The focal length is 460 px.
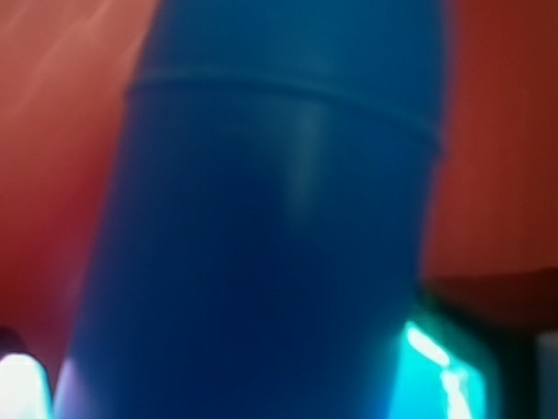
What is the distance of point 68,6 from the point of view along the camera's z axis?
8.5cm

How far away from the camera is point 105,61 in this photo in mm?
88

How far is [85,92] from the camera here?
0.286 feet

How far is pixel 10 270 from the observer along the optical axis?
8.6 centimetres

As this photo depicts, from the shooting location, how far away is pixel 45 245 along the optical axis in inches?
3.45

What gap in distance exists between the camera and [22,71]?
8.3 cm

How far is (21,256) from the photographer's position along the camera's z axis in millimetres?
87

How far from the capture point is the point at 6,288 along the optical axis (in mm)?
86

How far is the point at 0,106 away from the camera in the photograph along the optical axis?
0.272ft
